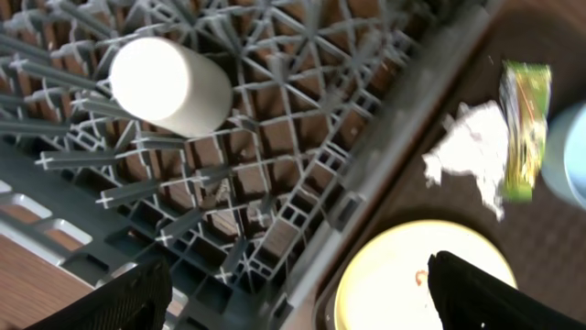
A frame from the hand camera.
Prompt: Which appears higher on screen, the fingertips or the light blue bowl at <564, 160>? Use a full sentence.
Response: In the picture, the light blue bowl at <564, 160> appears higher than the fingertips.

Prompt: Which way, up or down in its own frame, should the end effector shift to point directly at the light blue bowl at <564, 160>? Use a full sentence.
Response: In the gripper frame, pointing straight at the light blue bowl at <564, 160> requires the gripper to move down.

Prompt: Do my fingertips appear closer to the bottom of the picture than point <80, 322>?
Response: No.

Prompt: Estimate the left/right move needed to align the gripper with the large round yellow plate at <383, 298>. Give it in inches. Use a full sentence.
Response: The off-center distance of the large round yellow plate at <383, 298> from the gripper centerline is 3.7 in right.

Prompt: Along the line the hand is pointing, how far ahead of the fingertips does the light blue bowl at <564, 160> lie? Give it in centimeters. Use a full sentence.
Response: The remaining forward travel before the fingers are even with the light blue bowl at <564, 160> is 17.8 cm.

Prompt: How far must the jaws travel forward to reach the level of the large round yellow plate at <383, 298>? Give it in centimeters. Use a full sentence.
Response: Looking down the gripper's axis, the fingertips are behind the large round yellow plate at <383, 298> by 14.9 cm.

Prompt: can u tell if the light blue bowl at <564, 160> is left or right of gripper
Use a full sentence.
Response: Aligning the TCP with the light blue bowl at <564, 160> requires a shift to the right.

